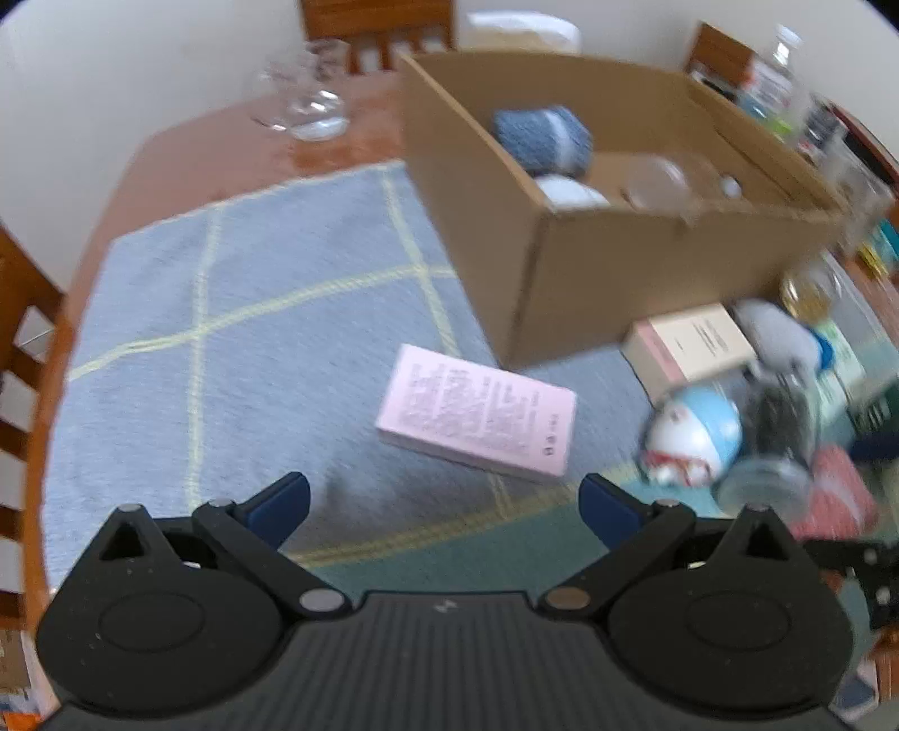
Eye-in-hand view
Give the 3D distance separating the cardboard box at <646, 265> and the pink box at <478, 419>. Roughly is fine. Answer in a sentence.
=> I get 10 centimeters.
Looking at the picture, what's the actual width of the pink box at <478, 419>? Roughly is fine. Tell me briefly.
=> Something like 4 centimeters.
How long would the pink box at <478, 419> be if I held it up to a ruler? Roughly is fine. Answer in a sentence.
=> It's 8 centimeters long.
From where the camera stands, is the cardboard box at <646, 265> or the blue knit roll closer? Tell me briefly.
=> The cardboard box, by the look of it.
Estimate depth: the pink box at <478, 419>. Roughly is fine. Answer in a sentence.
=> The camera is 17 centimeters from the pink box at <478, 419>.
